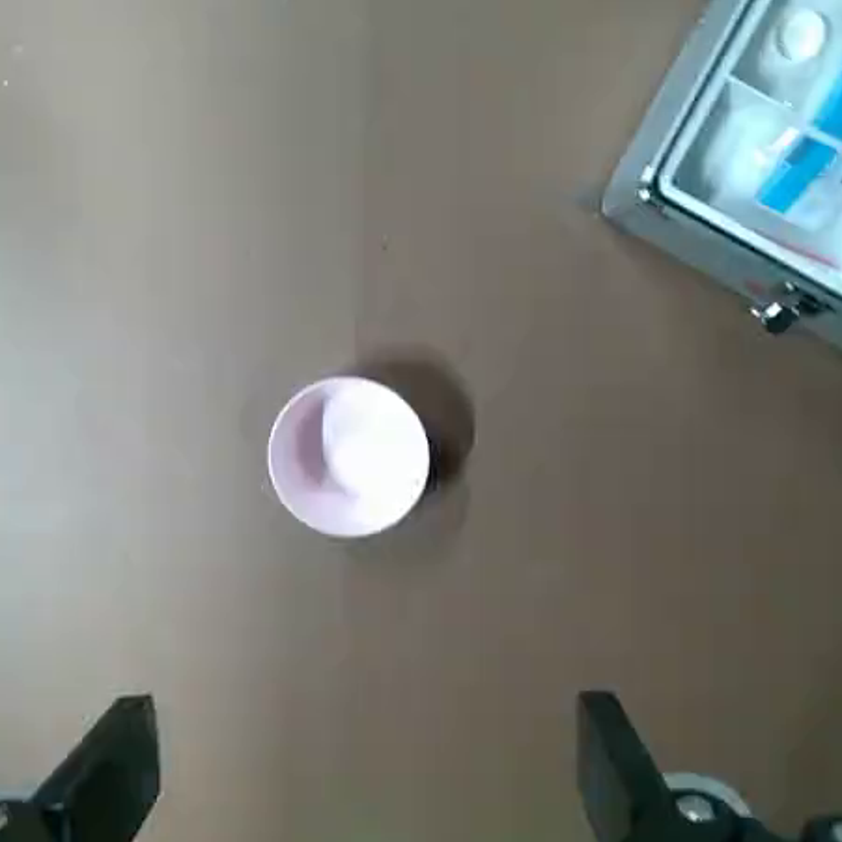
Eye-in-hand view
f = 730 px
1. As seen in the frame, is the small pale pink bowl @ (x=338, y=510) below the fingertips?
no
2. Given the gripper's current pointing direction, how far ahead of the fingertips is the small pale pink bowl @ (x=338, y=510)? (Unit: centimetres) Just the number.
41.2
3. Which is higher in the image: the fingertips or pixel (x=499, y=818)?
the fingertips
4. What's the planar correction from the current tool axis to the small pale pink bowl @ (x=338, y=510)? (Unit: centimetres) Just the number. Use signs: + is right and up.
-5.1, -4.3
